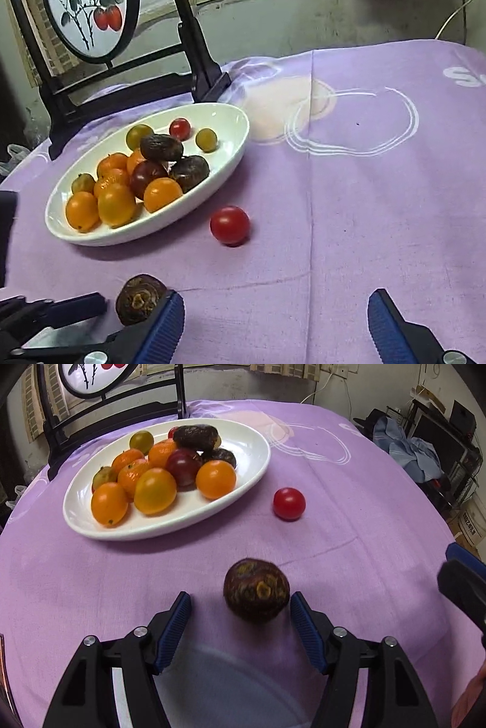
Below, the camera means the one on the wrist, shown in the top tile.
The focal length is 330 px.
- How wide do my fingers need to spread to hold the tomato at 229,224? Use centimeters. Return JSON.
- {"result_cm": 3.1}
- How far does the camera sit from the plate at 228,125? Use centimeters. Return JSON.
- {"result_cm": 37.1}
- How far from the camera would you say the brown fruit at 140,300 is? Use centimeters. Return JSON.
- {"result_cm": 20.2}
